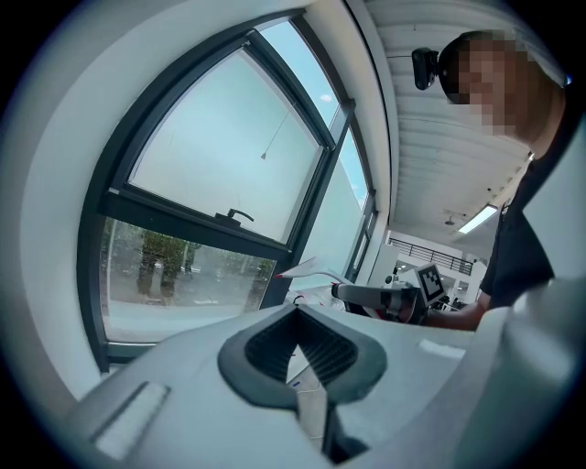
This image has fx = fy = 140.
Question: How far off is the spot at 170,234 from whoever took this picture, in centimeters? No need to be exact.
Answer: 36 cm

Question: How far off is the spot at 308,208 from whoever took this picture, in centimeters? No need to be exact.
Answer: 87 cm

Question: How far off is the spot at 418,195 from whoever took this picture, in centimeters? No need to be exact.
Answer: 211 cm

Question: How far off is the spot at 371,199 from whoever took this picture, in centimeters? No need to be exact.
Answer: 231 cm

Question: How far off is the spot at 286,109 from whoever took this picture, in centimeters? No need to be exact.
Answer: 62 cm

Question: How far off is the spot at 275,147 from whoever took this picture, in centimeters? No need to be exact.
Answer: 65 cm

